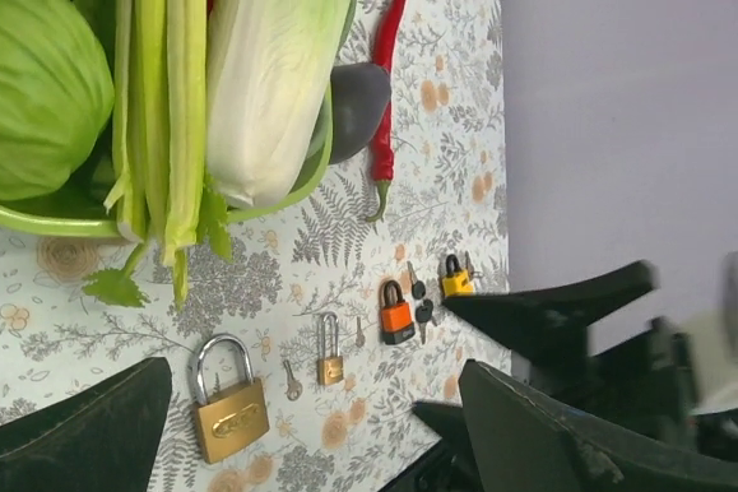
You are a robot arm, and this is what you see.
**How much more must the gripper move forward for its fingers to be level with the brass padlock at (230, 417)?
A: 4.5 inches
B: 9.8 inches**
A

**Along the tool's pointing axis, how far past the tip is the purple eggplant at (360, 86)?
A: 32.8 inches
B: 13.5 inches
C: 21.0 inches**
B

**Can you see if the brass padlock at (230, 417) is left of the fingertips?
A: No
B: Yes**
B

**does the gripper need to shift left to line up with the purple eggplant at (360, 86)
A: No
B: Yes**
A

